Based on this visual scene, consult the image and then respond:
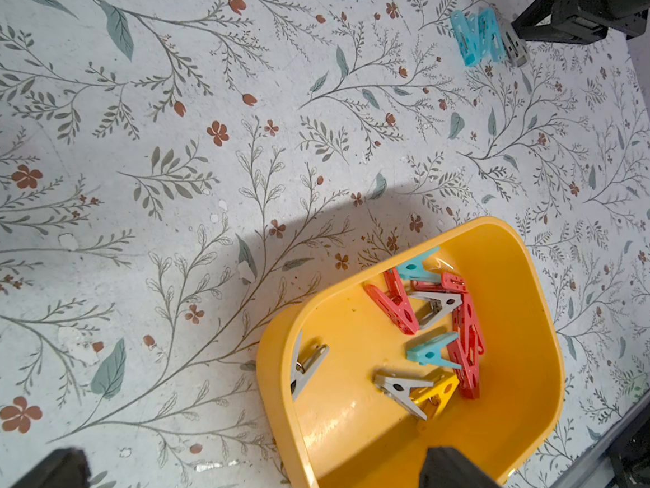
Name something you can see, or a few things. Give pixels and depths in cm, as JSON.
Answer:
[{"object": "grey clothespin", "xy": [514, 46], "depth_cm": 48.9}]

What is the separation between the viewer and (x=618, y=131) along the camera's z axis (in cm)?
59.4

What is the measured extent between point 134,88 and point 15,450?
0.217 meters

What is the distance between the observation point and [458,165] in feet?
1.335

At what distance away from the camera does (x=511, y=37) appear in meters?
0.487

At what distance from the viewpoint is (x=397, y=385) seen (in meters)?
0.314

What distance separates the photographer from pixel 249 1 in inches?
11.80

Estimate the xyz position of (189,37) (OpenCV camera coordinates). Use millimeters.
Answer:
(-101, -142, 268)

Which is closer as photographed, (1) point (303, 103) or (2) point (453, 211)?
(1) point (303, 103)

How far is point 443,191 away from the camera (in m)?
0.388

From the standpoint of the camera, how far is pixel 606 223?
541 mm

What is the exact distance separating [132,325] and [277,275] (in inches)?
4.16

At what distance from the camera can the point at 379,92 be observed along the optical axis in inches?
14.26

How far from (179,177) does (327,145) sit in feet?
0.424

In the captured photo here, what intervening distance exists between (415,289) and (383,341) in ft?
0.189

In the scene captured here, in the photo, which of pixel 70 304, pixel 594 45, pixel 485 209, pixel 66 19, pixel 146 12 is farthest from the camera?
pixel 594 45

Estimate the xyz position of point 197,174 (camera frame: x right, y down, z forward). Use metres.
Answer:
(-0.092, -0.046, 0.257)

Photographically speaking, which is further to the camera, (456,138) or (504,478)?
(456,138)
